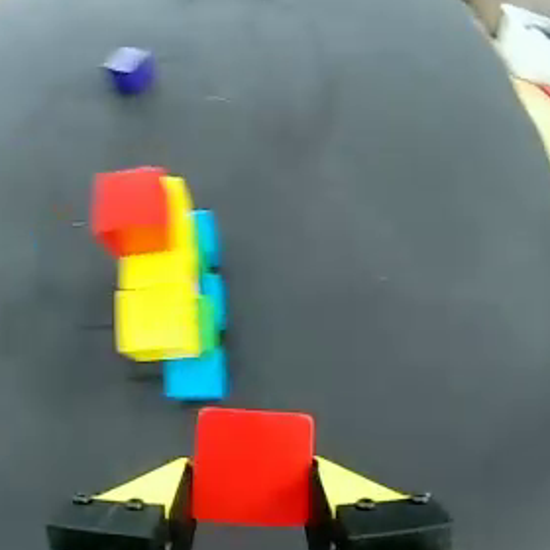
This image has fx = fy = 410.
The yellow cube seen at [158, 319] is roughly 0.040m across.
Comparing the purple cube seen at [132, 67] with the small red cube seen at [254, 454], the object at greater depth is the purple cube.
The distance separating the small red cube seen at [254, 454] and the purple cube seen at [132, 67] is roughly 0.344m.
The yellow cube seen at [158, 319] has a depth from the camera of 0.192m.
